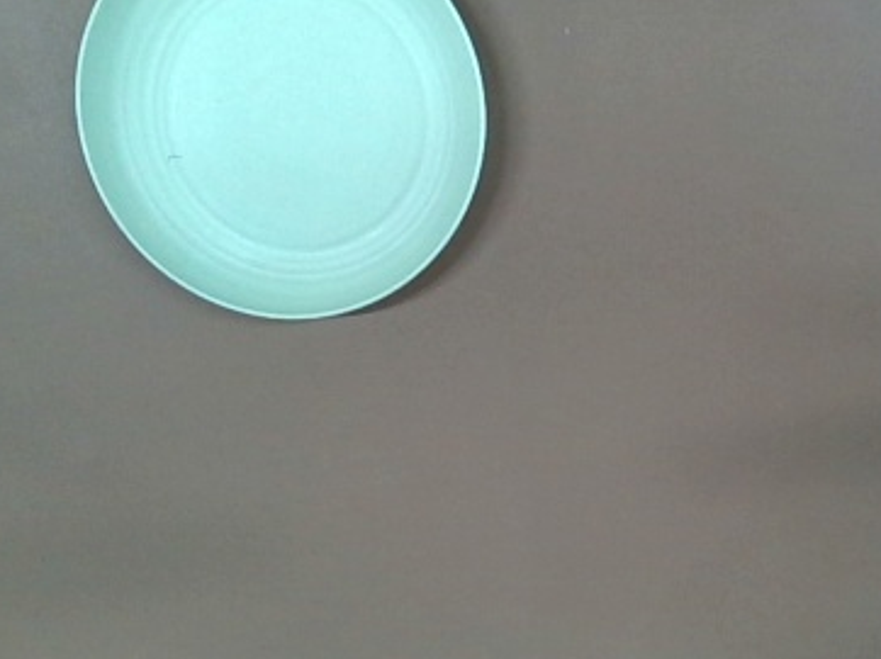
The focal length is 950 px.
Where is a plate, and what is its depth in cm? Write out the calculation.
Location: (283, 103)
Endpoints: (76, 106), (485, 106)
Size in the image = 485 - 76 = 409 px
True size ≈ 22.6 cm
Distance from the camera = focal length · true size / size in the image = 950 · 22.6 / 409 = 52.5 cm
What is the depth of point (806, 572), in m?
0.600
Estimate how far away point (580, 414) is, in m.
0.578
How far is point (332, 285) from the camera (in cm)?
54.9
